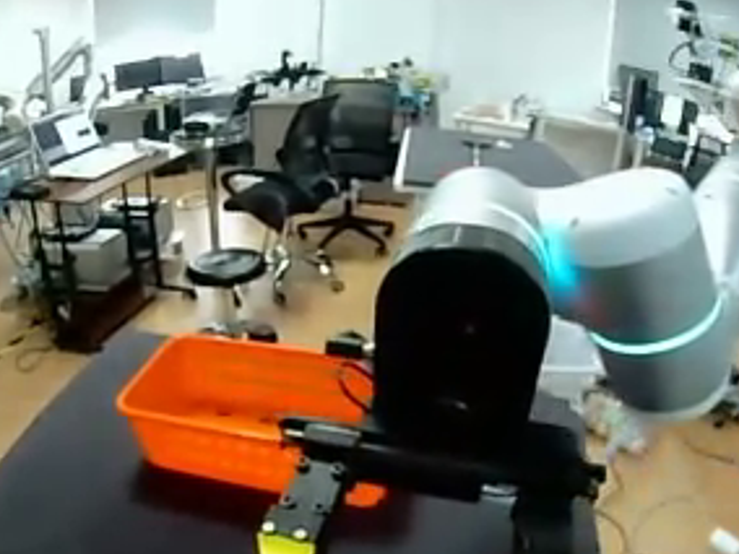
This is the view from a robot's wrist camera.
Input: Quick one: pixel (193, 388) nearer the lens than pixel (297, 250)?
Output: yes
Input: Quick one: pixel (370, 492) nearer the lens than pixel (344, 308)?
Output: yes
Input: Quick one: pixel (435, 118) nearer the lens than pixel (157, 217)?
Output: no
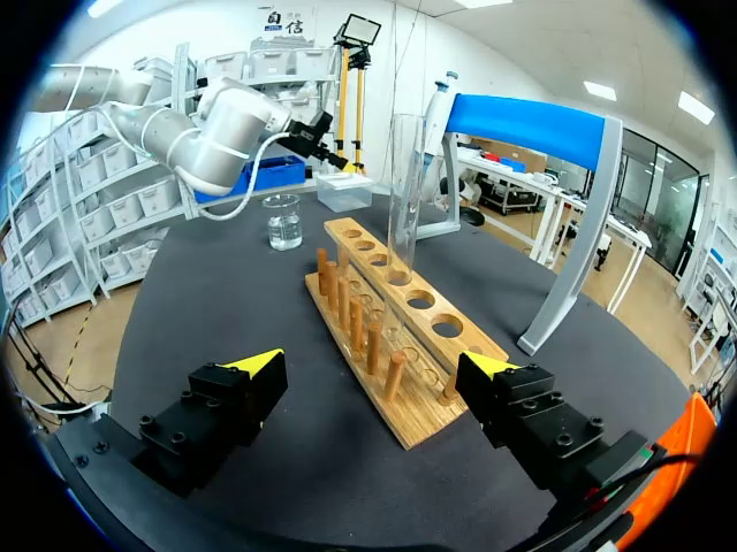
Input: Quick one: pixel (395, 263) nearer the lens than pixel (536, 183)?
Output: yes
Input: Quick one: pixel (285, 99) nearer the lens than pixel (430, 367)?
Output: no
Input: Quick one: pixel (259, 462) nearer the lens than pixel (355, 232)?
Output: yes
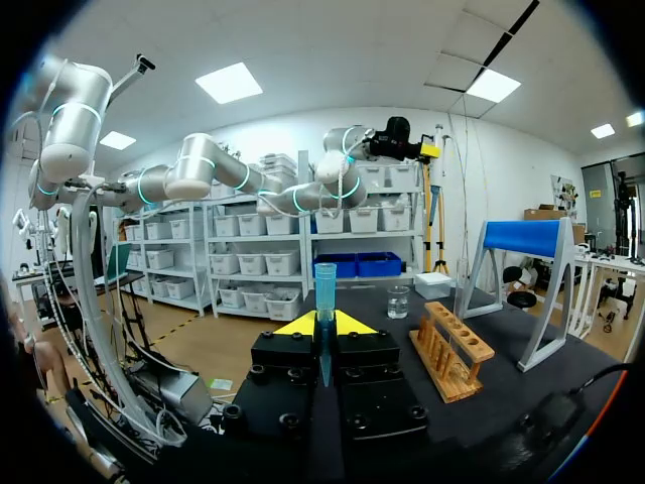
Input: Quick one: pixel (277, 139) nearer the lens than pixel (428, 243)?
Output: no
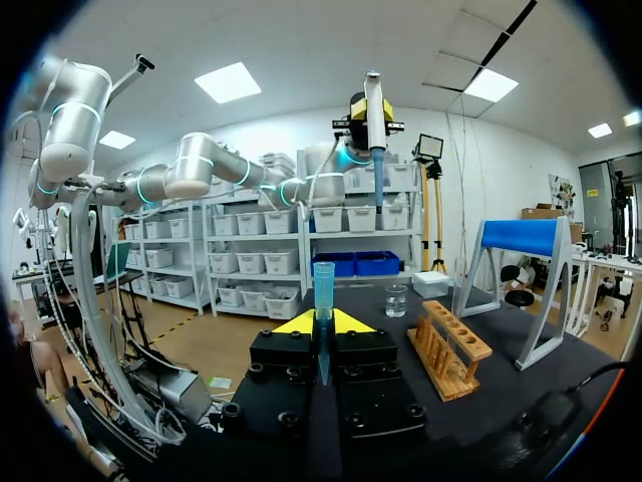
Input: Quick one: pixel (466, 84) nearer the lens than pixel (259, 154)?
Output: yes
